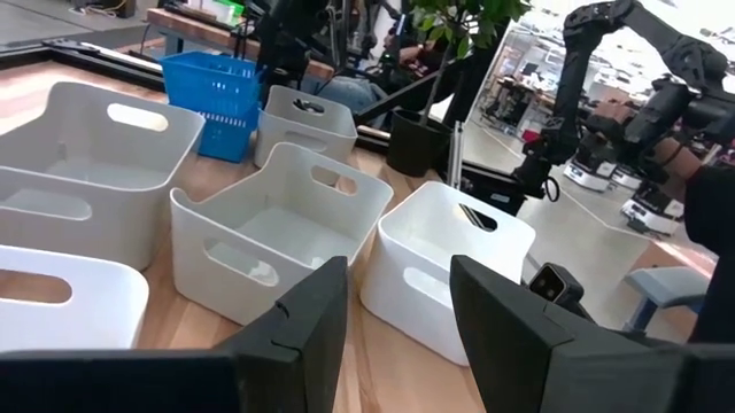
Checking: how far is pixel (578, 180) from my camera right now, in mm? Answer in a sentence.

Pixel (578, 180) sits about 3905 mm away.

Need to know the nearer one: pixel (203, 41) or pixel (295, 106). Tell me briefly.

Closer: pixel (295, 106)

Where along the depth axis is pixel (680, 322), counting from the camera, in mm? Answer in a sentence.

The camera is 2262 mm from pixel (680, 322).

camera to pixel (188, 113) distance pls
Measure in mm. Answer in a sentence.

The camera is 412 mm from pixel (188, 113).

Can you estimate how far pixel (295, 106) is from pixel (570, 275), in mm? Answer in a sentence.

I get 503 mm.

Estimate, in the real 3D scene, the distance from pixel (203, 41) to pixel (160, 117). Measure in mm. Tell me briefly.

Around 1408 mm.

